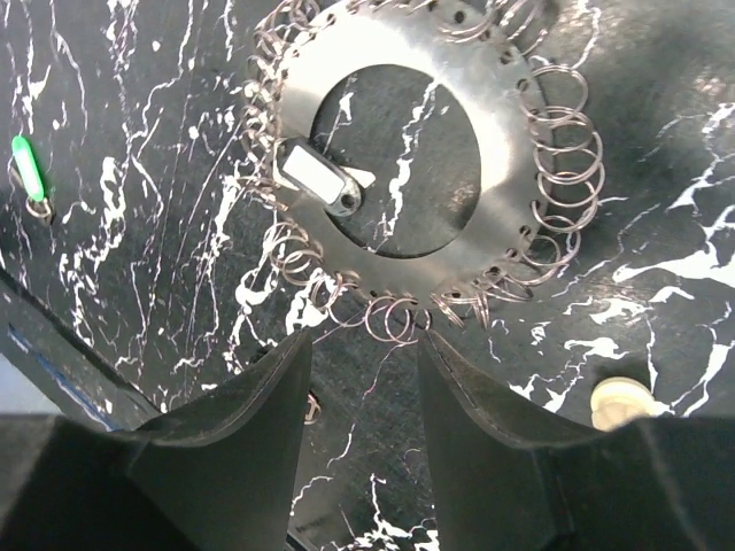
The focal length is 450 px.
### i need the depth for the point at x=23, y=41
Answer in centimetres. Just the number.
29.8

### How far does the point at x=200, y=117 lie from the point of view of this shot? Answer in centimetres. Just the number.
24.9

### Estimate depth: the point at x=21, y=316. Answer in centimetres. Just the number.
47.4

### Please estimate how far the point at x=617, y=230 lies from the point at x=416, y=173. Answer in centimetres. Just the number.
8.5

